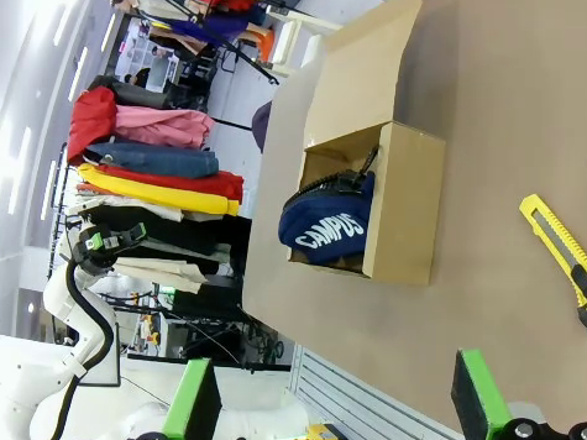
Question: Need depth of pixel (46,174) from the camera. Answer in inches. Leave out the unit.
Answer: 235.4

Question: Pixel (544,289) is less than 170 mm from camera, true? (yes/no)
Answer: No

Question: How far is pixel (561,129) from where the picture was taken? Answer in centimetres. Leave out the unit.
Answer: 36.7

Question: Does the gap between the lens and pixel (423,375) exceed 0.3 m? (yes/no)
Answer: Yes

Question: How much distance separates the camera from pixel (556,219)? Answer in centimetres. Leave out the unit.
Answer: 35.2

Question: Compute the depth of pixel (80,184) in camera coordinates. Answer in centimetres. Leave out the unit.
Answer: 196.9

